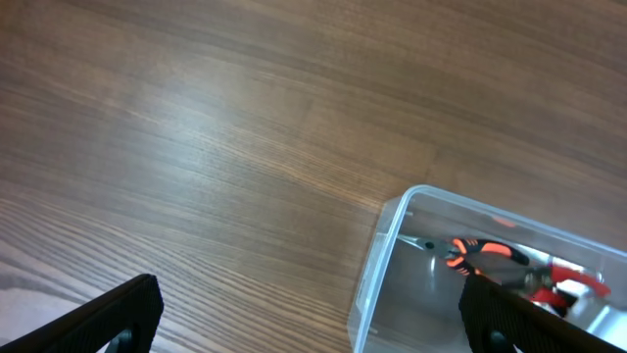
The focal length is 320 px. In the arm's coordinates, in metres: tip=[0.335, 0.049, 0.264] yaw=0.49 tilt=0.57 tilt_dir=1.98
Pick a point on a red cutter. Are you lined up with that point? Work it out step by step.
Red cutter: at (574, 276)
Spot straight below the gripper: (301, 233)
Offset right in the image ≈ 0.332 m
Offset up in the image ≈ -0.050 m
Image right, in the arm's axes = (cos(yaw), sin(yaw)) = (cos(0.49), sin(0.49)) = (0.882, 0.471)
Image up, in the arm's axes = (-sin(yaw), cos(yaw)) = (-0.471, 0.882)
Move = offset right * image right + offset up * image up = 0.332 * (0.882, 0.471) + (-0.050) * (-0.471, 0.882) = (0.316, 0.112) m
Goal = tip + move = (0.335, 0.049) + (0.316, 0.112) = (0.651, 0.161) m
Length of the move = sqrt(0.316^2 + 0.112^2) = 0.335 m
Lined up (within 0.02 m)? 0.335 >= 0.02, so no
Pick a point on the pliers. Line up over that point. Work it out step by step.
Pliers: at (498, 248)
Spot straight below the gripper: (301, 233)
Offset right in the image ≈ 0.238 m
Offset up in the image ≈ -0.018 m
Image right, in the arm's axes = (cos(yaw), sin(yaw)) = (cos(0.49), sin(0.49)) = (0.882, 0.471)
Image up, in the arm's axes = (-sin(yaw), cos(yaw)) = (-0.471, 0.882)
Move = offset right * image right + offset up * image up = 0.238 * (0.882, 0.471) + (-0.018) * (-0.471, 0.882) = (0.218, 0.096) m
Goal = tip + move = (0.335, 0.049) + (0.218, 0.096) = (0.553, 0.145) m
Length of the move = sqrt(0.218^2 + 0.096^2) = 0.238 m
Lined up to begin with (within 0.02 m)? 0.238 >= 0.02, so no
